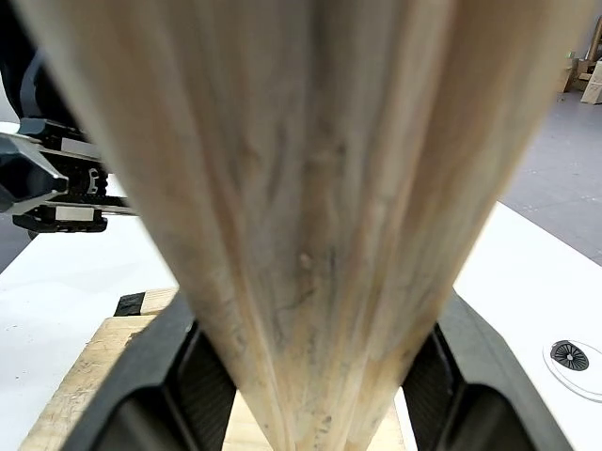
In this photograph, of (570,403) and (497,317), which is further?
(497,317)

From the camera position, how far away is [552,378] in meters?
0.205

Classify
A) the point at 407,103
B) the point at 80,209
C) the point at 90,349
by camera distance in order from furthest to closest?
the point at 90,349, the point at 80,209, the point at 407,103

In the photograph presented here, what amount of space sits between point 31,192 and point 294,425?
0.539 feet

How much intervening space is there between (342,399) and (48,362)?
0.321 m

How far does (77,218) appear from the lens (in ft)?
0.596

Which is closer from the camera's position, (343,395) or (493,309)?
(343,395)

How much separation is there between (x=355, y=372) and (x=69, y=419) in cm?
24.4

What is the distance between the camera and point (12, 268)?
1.249ft

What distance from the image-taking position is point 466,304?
65 mm

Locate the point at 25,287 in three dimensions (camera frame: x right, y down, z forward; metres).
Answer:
(-0.346, 0.056, 0.346)

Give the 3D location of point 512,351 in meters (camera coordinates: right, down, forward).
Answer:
(0.043, 0.023, 0.060)

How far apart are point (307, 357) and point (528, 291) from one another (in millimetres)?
296

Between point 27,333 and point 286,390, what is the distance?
364 mm

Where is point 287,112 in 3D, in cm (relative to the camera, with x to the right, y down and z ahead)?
(-0.3, -2.0, 4.4)

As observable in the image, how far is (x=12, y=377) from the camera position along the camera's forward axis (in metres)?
0.250

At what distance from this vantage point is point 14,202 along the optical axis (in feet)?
0.463

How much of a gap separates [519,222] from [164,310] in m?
0.425

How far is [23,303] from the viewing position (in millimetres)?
324

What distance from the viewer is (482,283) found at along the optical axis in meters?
0.287

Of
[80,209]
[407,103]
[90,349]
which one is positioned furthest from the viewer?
[90,349]

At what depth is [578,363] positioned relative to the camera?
8.29 inches
